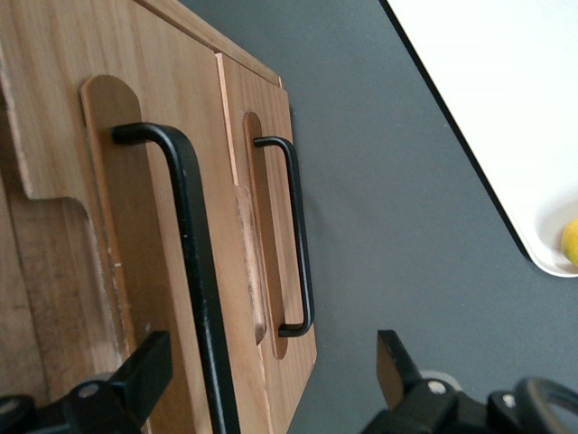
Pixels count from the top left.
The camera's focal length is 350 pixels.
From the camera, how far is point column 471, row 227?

approx. 0.362 metres

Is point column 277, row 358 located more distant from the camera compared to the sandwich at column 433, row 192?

This photo doesn't show any sandwich.

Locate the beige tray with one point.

column 488, row 108

